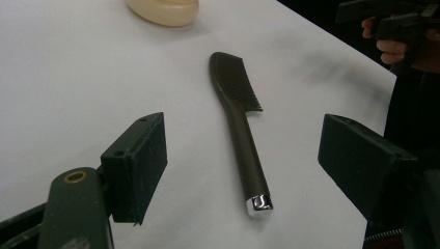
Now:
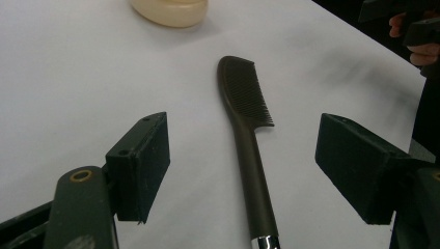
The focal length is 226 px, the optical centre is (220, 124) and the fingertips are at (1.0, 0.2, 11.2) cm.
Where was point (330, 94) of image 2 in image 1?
[314, 90]
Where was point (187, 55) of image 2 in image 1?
[180, 51]
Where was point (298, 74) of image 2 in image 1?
[283, 71]
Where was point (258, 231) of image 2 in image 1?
[252, 193]
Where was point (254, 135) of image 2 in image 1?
[246, 116]
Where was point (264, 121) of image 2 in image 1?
[254, 107]
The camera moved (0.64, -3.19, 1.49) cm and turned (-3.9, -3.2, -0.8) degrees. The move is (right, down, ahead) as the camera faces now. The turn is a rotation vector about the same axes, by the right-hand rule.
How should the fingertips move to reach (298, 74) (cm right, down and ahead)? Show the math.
Match in image 1: (283, 71)
Lens distortion: small
Without the rotation = (283, 71) rotated by (3.9, 3.2, 0.8) degrees = (299, 54)
Disparity in y = 54 - 74 = -20 px
Pixels from centre = 54 - 124 = -70 px
Depth = (focal length * move down - pixels from centre * move ahead) / disparity = (226 * (-3.19) - (-70) * 1.49) / (-20) = (-720.94 - (-104.3)) / (-20) = -616.64 / (-20) = 30.8 cm
Right of the camera = (x - centre x) * depth / focal length = (298 - 220) * 30.8 / 226 = 10.6 cm
Down from the camera = (y - centre y) * depth / focal length = (74 - 124) * 30.8 / 226 = -6.8 cm
From the fingertips = (right, down, depth) - fingertips = (10.6, -6.8, 30.8) - (1.0, 0.2, 11.2) = (9.6, -7.0, 19.6) cm
Between the fingers? no
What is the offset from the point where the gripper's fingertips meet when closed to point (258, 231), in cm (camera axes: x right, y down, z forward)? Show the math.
Match in image 1: (252, 193)
Lens distortion: small
Without the rotation = (252, 193) rotated by (3.9, 3.2, 0.8) degrees = (263, 178)
Disparity in y = 178 - 231 = -53 px
Pixels from centre = 178 - 124 = 54 px
Depth = (focal length * move down - pixels from centre * move ahead) / disparity = (226 * (-3.19) - 54 * 1.49) / (-53) = (-720.94 - 80.46) / (-53) = -801.4 / (-53) = 15.1 cm
Right of the camera = (x - centre x) * depth / focal length = (258 - 220) * 15.1 / 226 = 2.5 cm
Down from the camera = (y - centre y) * depth / focal length = (231 - 124) * 15.1 / 226 = 7.1 cm
From the fingertips = (right, down, depth) - fingertips = (2.5, 7.1, 15.1) - (1.0, 0.2, 11.2) = (1.5, 6.9, 3.9) cm
Between the fingers? no
